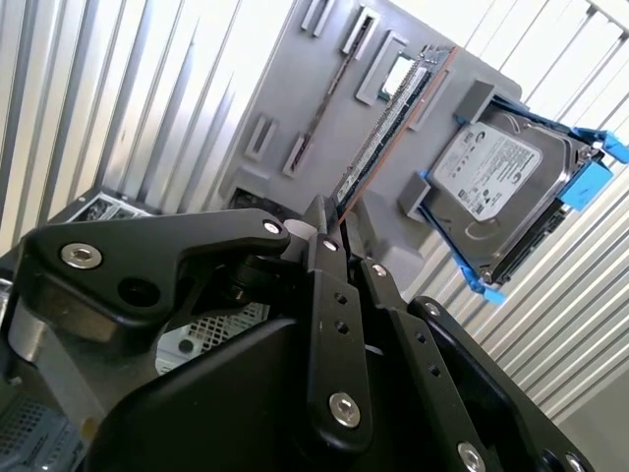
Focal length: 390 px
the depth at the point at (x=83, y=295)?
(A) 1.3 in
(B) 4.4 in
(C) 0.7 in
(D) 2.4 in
D
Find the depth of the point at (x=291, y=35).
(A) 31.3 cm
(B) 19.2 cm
A
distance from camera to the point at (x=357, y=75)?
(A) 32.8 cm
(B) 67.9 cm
A
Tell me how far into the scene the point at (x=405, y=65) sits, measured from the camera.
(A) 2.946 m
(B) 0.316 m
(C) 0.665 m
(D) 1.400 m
B
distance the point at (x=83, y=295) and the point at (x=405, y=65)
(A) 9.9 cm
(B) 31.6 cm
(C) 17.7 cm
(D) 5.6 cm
B
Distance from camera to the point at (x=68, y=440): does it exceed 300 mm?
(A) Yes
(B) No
A
